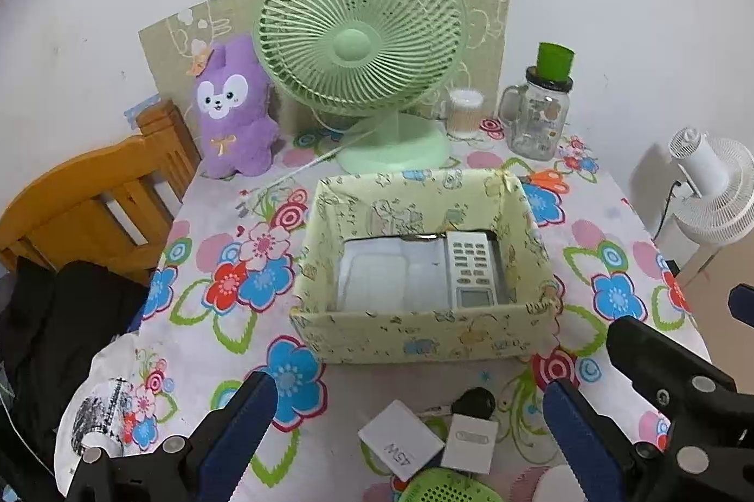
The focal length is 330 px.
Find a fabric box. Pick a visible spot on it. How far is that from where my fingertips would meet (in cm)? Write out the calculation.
Where the fingertips would meet: pixel (407, 367), depth ~ 13.1 cm
Fabric box: pixel (351, 207), depth ~ 32.8 cm
Ahead = object depth - fingertip depth = 32.8 - 13.1 = 19.7 cm
Right of the fingertips ~ -5.7 cm
Down from the fingertips ~ -11.0 cm
Distance = sqrt(ahead**2 + right**2 + down**2) = sqrt(19.7**2 + (-5.7)**2 + (-11.0)**2) = 23.3 cm
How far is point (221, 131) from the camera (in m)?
0.393
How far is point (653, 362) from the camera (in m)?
0.074
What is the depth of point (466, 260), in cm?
33.1
